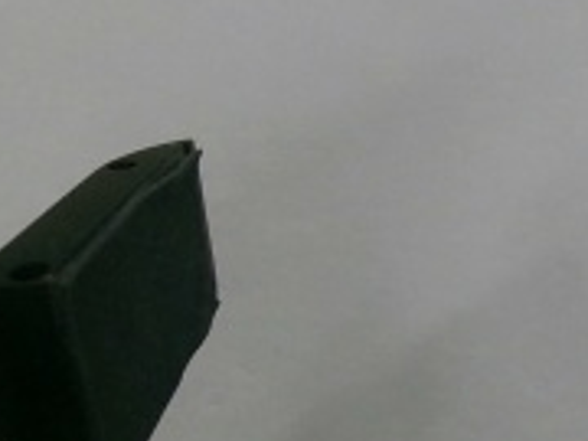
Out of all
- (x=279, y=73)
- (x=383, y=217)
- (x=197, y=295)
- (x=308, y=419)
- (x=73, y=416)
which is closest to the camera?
(x=73, y=416)

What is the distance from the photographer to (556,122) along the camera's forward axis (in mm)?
170

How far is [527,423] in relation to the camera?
13.3 cm

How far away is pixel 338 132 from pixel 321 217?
0.025m

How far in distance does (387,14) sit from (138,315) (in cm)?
13.4

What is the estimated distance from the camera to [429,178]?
0.166 meters

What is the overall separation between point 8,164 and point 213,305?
9.1 cm

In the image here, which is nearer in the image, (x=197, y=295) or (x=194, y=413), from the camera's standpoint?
(x=197, y=295)

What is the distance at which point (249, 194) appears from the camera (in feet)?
0.556

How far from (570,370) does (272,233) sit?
0.072 m

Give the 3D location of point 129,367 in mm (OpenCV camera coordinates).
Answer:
(-19, 17, 87)

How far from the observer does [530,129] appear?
0.170 m

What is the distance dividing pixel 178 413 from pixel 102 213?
2.74 inches

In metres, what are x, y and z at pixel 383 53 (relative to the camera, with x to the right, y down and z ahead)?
(0.024, -0.044, 0.188)

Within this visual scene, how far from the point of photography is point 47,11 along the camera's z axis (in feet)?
0.684

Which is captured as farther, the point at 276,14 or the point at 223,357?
the point at 276,14

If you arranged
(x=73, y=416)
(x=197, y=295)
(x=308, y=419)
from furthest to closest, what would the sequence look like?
(x=308, y=419) → (x=197, y=295) → (x=73, y=416)

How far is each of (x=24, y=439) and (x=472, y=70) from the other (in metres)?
0.140

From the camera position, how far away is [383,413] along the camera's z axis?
0.138 metres

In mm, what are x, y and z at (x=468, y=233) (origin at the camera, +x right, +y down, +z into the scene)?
(40, 3, 157)

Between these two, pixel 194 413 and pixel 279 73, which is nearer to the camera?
pixel 194 413

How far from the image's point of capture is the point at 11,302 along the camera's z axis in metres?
0.076

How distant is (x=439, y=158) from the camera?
0.169 m
